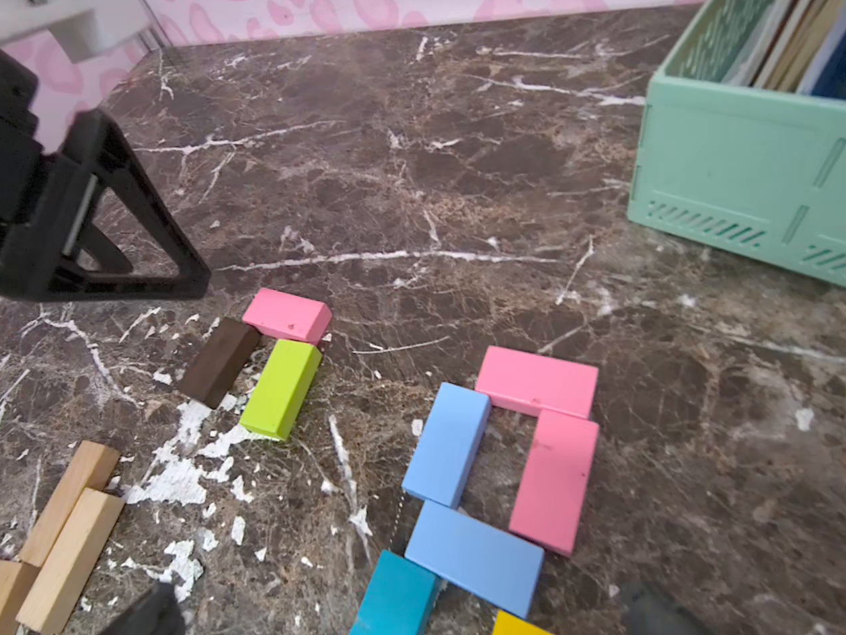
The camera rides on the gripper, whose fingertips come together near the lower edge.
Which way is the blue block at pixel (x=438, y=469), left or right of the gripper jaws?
right
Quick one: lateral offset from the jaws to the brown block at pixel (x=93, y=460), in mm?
left: 211 millimeters
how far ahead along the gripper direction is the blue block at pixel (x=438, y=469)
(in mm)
125 millimeters
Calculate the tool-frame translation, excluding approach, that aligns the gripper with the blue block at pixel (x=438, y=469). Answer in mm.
right: 19 millimeters and down: 70 millimeters
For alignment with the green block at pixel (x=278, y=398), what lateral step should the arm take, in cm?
left: 8.0 centimeters
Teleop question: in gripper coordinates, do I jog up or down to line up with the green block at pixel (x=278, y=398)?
down
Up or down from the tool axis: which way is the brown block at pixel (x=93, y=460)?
down
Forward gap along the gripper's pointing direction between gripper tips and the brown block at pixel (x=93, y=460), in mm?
180 millimeters
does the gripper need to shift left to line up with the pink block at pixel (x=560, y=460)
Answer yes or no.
no
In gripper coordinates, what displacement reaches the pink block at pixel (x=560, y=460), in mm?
right: 77 millimeters, down: 57 millimeters and forward: 115 millimeters
